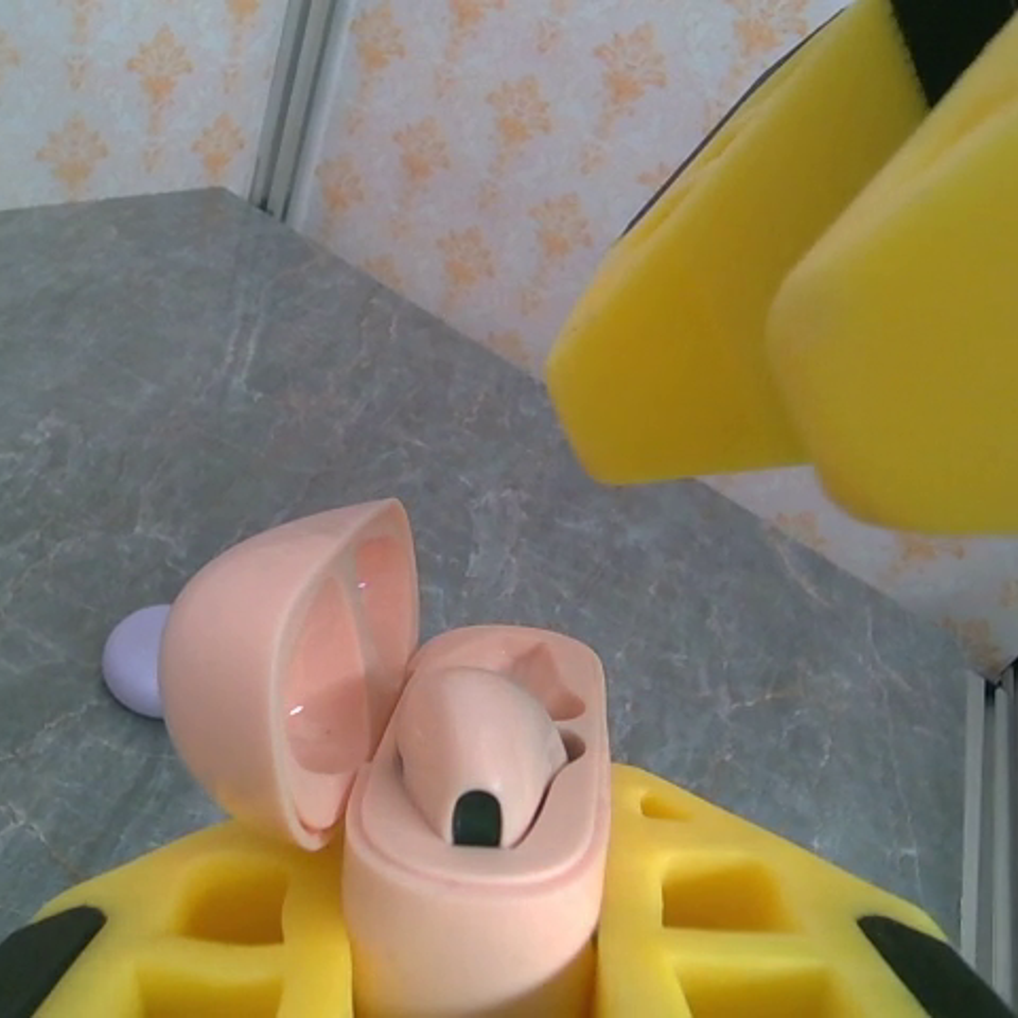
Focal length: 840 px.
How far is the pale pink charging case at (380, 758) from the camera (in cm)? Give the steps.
Actual size ≈ 3.6 cm
Edge pixels: (183, 758), (607, 758)
Size in the image = 607 − 183 = 424 px
Depth = focal length × actual size / size in the image = 840 × 3.6 / 424 = 7.1 cm
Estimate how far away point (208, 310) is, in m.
0.56
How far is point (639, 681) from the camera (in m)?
0.43
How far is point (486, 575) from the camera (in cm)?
45.0
